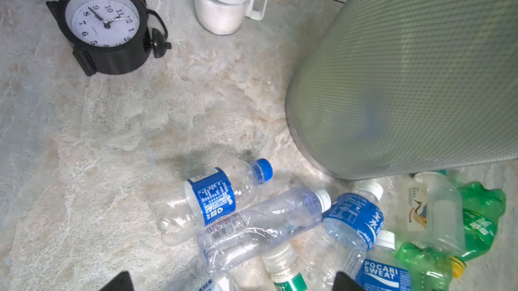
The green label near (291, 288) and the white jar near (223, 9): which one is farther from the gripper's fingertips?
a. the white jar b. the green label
a
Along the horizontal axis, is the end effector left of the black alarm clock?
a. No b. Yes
a
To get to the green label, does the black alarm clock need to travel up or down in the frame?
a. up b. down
b
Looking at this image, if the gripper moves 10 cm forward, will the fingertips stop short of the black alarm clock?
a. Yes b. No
a
